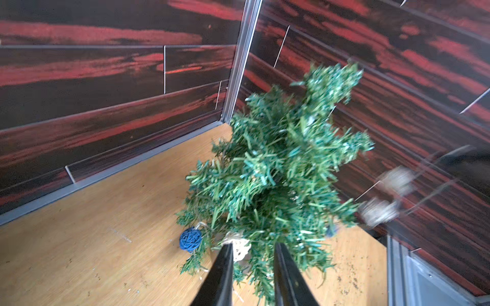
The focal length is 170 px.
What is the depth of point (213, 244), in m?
0.260
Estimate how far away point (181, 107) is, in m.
0.522
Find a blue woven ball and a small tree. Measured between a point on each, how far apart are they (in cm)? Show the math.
Blue woven ball: at (191, 237), depth ≈ 24.2 cm
Small tree: at (262, 192), depth ≈ 20.8 cm
Offset across the image ≈ 11.9 cm
Depth offset = 24.2 - 20.8 = 3.4 cm
Total distance = √(offset across the image² + depth offset²) = √(11.9² + 3.4²) = 12.4 cm
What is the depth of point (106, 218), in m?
0.355
